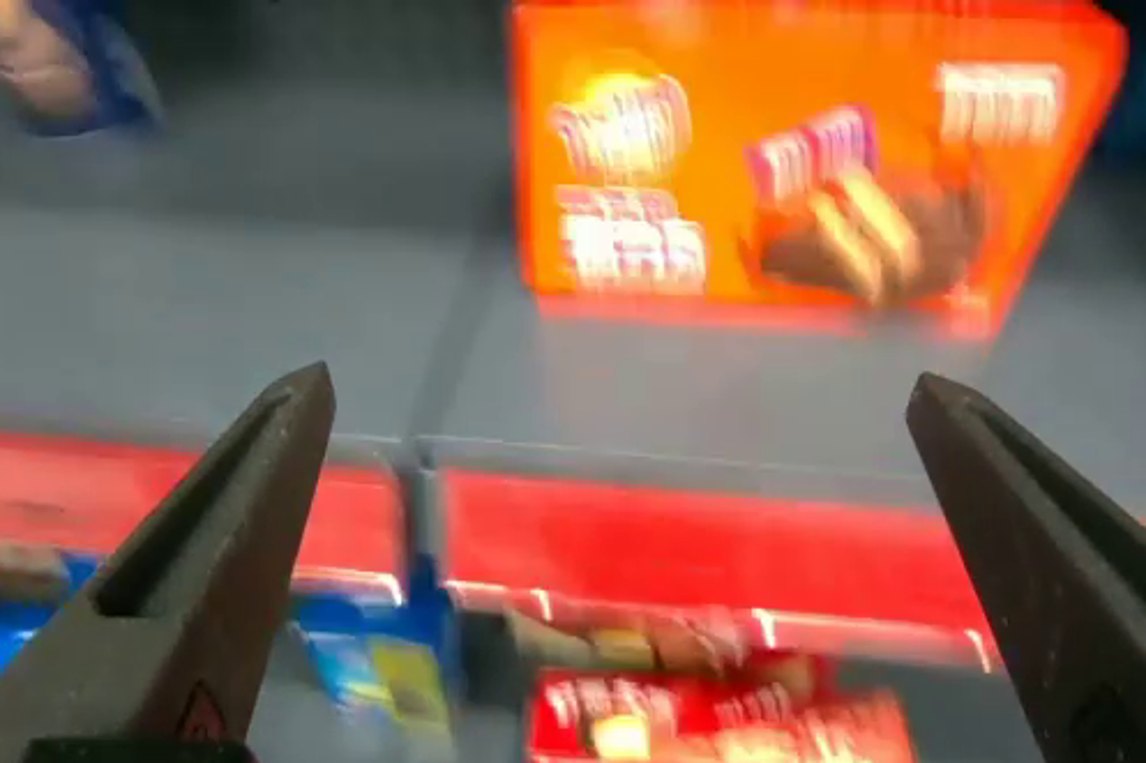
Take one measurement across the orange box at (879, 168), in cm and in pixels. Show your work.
Real size ≈ 19.0 cm
Edge pixels: (519, 168), (1075, 168)
Apparent size = 1075 − 519 = 556 px
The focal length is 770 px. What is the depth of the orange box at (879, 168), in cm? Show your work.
Distance from the camera = focal length × real size ÷ apparent size = 770 × 19.0 ÷ 556 = 26.3 cm
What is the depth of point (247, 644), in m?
0.09
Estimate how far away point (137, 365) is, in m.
0.28
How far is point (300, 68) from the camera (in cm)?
45.7
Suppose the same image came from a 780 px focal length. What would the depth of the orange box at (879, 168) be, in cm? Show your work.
Distance from the camera = focal length × real size ÷ apparent size = 780 × 19.0 ÷ 556 = 26.7 cm
